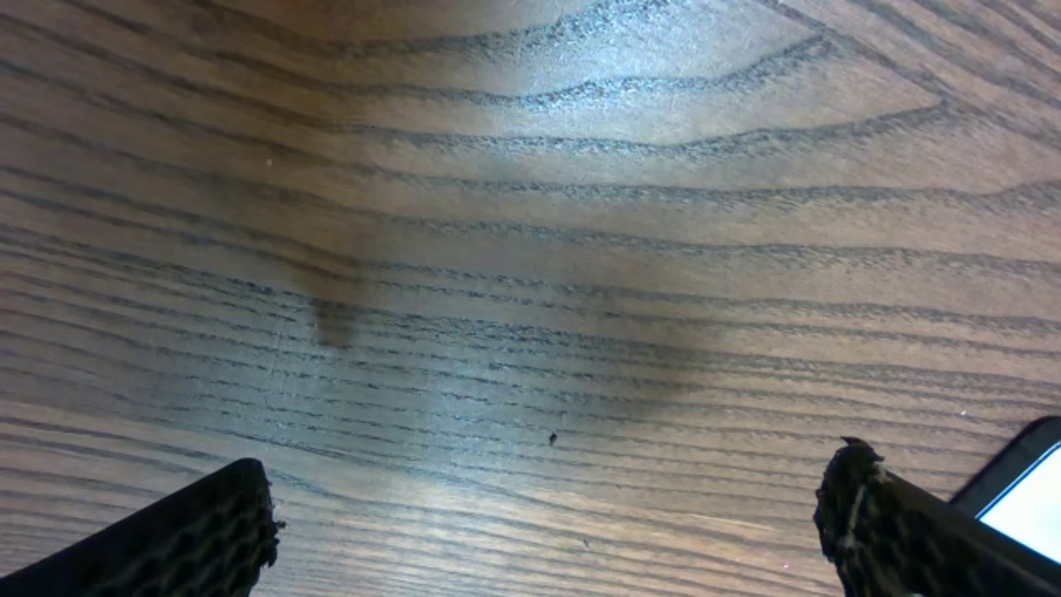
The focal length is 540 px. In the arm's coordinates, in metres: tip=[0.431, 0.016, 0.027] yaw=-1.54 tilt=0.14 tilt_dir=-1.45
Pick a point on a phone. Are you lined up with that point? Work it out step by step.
Phone: at (1012, 496)
Where the gripper would land: (507, 382)
Offset right in the picture ≈ 0.152 m
Offset up in the picture ≈ -0.050 m
Picture right, in the arm's axes = (cos(yaw), sin(yaw)) = (cos(-1.54), sin(-1.54)) = (0.031, -1.000)
Picture up, in the arm's axes = (-sin(yaw), cos(yaw)) = (1.000, 0.031)
Move = offset right · picture right + offset up · picture up = 0.152 · (0.031, -1.000) + (-0.050) · (1.000, 0.031) = (-0.045, -0.154) m
Goal = tip + move = (0.431, 0.016) + (-0.045, -0.154) = (0.386, -0.138) m
Distance to move = √((-0.045)² + (-0.154)²) = 0.160 m
Lined up (within 0.02 m)? 0.160 ≥ 0.02, so no
